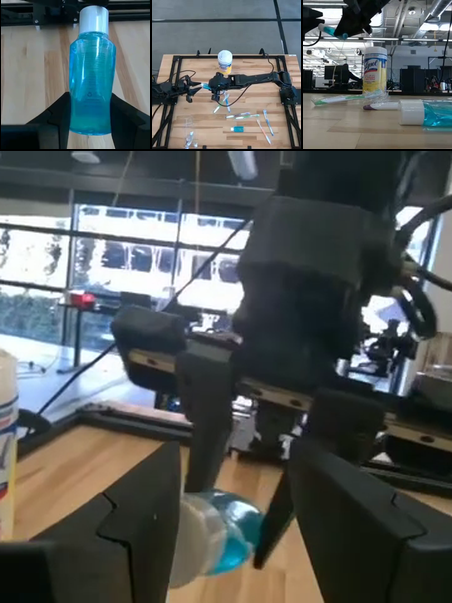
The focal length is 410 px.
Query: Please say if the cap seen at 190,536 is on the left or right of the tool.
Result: left
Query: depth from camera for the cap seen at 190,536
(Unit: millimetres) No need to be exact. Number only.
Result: 103
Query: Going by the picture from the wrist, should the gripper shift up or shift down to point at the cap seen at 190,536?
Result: down
